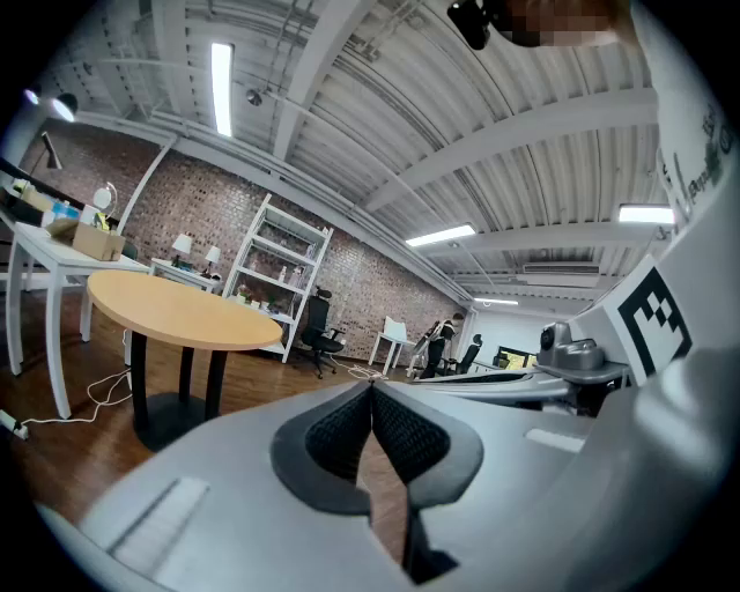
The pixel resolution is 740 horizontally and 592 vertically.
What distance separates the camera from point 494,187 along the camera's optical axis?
1690 millimetres

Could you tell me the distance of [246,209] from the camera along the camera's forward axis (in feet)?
7.342

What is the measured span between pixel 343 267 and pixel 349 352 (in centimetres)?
165.2

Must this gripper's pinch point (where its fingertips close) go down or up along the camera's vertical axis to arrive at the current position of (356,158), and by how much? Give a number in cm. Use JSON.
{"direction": "up", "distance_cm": 196.2}

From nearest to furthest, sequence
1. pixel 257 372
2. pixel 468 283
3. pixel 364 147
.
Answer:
pixel 257 372
pixel 364 147
pixel 468 283

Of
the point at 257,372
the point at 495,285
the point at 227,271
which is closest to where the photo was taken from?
the point at 257,372

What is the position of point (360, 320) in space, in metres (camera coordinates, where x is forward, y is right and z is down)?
(3.425, -0.122, 0.522)

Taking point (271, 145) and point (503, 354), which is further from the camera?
point (503, 354)

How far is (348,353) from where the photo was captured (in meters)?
3.330

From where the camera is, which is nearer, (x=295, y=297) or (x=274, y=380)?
(x=274, y=380)

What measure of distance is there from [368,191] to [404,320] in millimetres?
2877

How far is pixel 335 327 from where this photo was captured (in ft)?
10.374

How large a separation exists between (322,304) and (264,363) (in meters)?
1.180

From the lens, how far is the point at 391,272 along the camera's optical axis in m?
3.772

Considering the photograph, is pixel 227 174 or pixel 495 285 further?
pixel 495 285

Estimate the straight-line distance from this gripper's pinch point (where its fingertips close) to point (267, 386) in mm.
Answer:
1842

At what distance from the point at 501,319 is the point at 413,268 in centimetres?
336.8

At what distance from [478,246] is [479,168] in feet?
4.523

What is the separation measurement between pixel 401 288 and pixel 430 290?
1080 millimetres

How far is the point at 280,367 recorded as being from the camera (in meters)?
1.989

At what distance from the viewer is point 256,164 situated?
85.91 inches

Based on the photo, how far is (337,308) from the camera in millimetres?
3156

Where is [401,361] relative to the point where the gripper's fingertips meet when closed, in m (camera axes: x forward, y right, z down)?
(4.054, 0.883, 1.625)

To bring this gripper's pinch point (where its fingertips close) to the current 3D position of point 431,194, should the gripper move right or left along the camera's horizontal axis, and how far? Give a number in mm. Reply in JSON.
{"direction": "right", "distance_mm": 962}

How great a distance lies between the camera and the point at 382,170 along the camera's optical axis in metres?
2.175

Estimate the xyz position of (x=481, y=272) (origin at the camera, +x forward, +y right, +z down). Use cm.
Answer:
(381.4, 283.6, -55.2)

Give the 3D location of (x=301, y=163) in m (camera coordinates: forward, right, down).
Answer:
(2.403, -1.084, -2.191)
